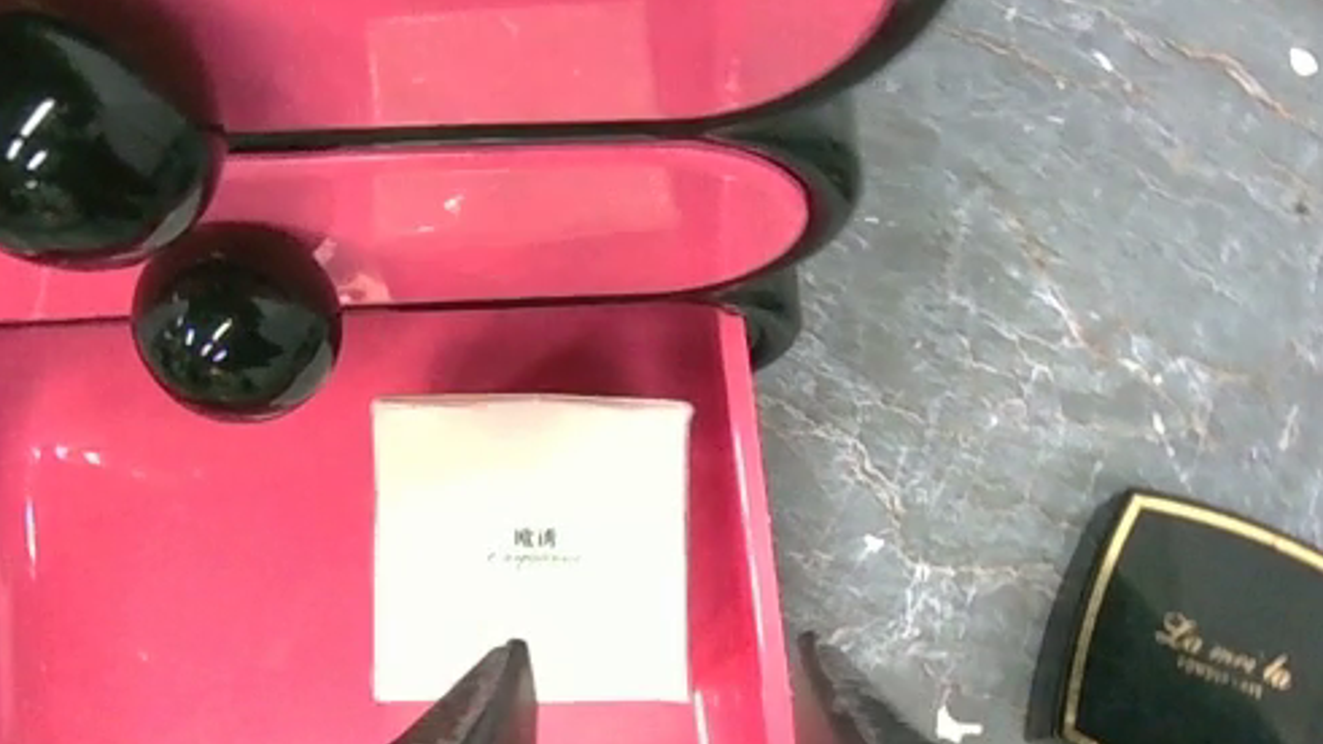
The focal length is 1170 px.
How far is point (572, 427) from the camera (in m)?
0.213
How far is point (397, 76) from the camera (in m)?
0.137
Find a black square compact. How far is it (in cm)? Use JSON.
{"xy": [1211, 659], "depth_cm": 25.5}
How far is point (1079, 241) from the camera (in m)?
0.294
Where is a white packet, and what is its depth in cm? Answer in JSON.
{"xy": [524, 548], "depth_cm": 21.4}
